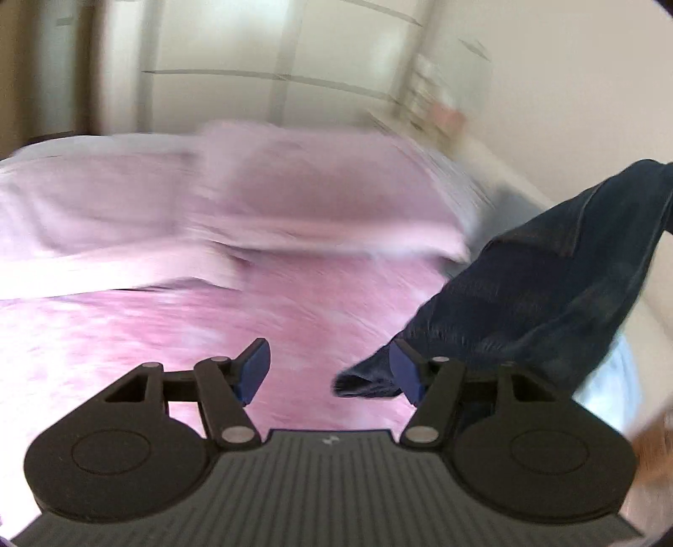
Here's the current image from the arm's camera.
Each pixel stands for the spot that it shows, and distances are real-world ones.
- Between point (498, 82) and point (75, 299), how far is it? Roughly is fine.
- 172 cm
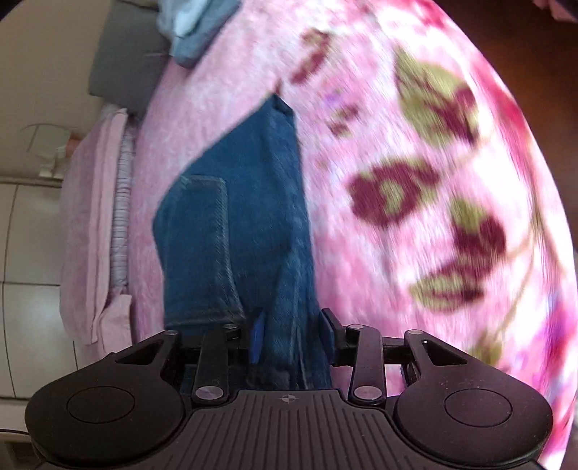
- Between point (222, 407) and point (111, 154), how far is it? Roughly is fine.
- 85 cm
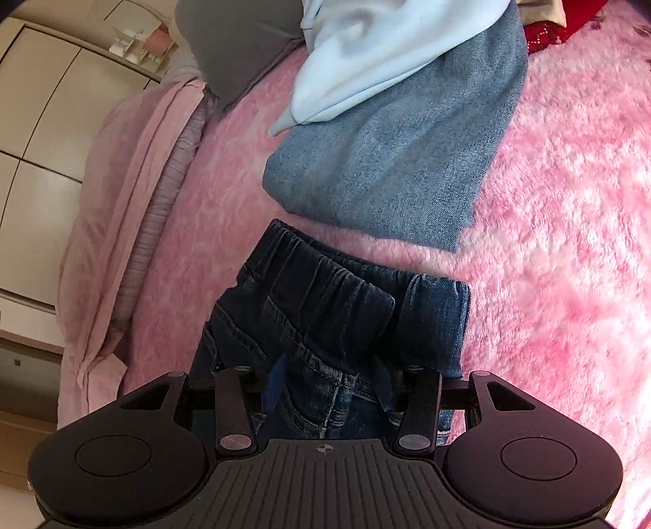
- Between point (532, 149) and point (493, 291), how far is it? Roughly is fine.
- 8 cm
